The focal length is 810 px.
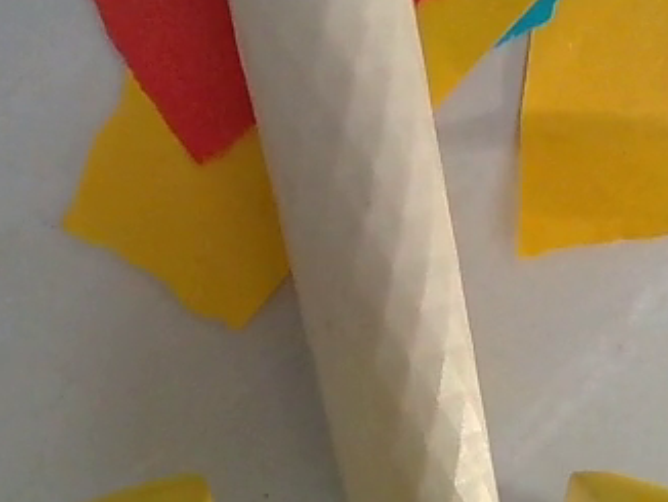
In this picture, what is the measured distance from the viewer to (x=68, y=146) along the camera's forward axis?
112 mm

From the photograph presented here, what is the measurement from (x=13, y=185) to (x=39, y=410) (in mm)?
32

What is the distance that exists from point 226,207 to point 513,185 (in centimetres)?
4.2

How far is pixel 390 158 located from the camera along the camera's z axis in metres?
0.096

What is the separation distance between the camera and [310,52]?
0.306ft

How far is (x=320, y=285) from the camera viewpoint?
10.1cm

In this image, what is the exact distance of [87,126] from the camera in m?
0.111

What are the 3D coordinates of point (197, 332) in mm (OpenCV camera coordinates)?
(-19, 12, 117)

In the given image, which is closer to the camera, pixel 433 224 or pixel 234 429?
pixel 433 224

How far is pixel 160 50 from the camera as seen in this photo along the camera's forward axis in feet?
0.363

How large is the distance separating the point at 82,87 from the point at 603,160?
76 millimetres

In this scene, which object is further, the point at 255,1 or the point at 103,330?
the point at 103,330

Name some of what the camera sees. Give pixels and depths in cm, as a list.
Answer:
- white brush handle [376,259]: 9.7 cm

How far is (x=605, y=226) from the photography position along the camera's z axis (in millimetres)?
121

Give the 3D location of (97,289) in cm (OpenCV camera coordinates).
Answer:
(-3.3, 0.5, 11.5)

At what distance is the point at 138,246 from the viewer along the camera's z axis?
0.114 m
